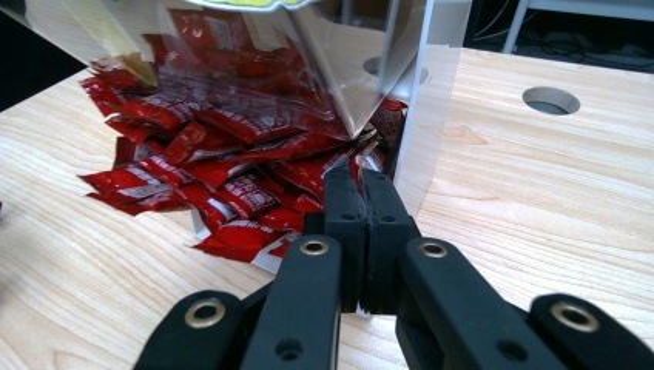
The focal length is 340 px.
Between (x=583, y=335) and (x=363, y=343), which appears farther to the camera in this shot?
(x=363, y=343)

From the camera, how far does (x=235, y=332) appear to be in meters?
0.055

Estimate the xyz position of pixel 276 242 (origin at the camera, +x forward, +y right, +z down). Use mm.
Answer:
(119, -18, 21)

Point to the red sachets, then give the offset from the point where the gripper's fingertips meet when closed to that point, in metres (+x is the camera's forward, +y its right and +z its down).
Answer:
(232, 185), offset (0.021, -0.046, -0.006)

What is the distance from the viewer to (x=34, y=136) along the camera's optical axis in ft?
1.146

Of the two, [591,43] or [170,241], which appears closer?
[170,241]

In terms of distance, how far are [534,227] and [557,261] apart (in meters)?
0.026

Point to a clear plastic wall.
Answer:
(394, 70)

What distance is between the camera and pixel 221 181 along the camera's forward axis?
129 mm

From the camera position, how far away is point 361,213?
0.285ft

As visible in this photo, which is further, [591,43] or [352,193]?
[591,43]

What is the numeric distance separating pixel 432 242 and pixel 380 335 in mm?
132

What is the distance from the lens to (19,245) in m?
0.251

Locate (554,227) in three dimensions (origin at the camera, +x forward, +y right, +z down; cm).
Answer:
(22.6, 15.5, 2.9)

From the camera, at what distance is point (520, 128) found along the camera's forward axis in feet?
0.980

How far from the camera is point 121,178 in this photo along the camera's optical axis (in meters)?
0.143

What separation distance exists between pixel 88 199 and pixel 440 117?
0.933 feet

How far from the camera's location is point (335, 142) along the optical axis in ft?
0.383

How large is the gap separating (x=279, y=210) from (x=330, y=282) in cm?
7.8
